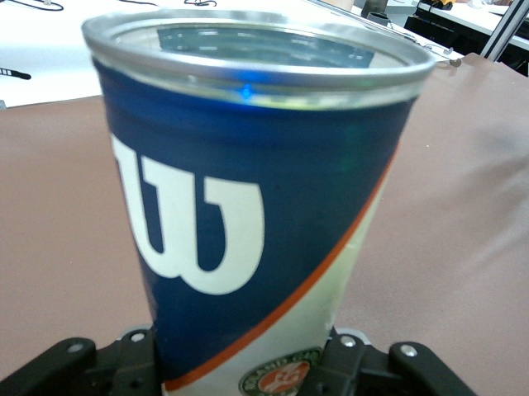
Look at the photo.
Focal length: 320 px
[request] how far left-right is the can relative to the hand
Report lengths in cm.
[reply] Right: 0.9cm
